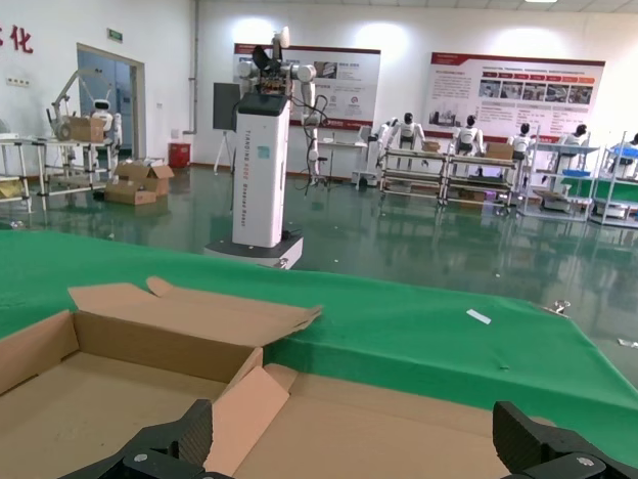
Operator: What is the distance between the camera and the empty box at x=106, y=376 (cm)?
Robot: Approximately 45.3 centimeters.
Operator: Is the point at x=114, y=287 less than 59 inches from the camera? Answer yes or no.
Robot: yes
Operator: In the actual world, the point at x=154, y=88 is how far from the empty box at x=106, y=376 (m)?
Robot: 6.793 meters
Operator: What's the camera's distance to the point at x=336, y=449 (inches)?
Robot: Maybe 13.9 inches.
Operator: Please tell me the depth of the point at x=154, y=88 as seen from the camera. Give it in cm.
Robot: Estimated at 630.8 centimeters.
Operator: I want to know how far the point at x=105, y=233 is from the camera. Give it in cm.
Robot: 361.4 centimeters, roughly.
